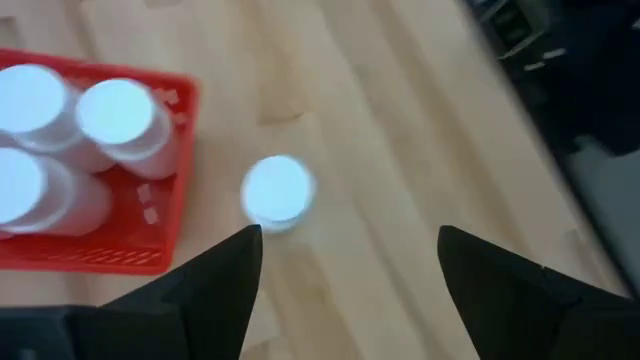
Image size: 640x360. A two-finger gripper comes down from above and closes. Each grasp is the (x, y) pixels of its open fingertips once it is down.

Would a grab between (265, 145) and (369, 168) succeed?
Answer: No

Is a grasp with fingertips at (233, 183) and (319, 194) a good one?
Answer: Yes

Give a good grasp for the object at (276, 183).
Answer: [[230, 185], [320, 210]]

